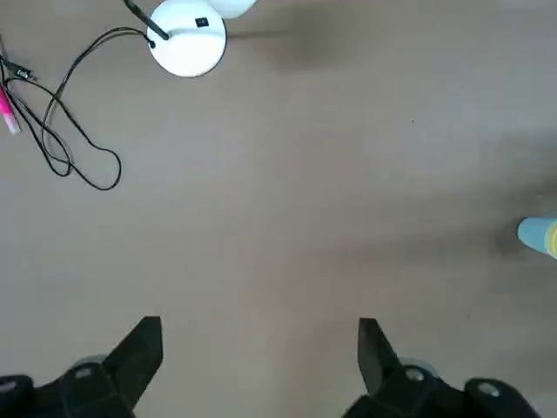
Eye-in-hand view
the spot at pixel (91,185) camera depth (mm): 638
estimated depth of the spot at pixel (469,297) (mm): 659
the spot at pixel (231,347)–the spot at pixel (399,187) distance (mm): 453
the spot at pixel (399,187) camera distance (mm): 635
the spot at pixel (542,286) distance from lens (mm): 656
the spot at pixel (332,354) depth estimate (mm): 675
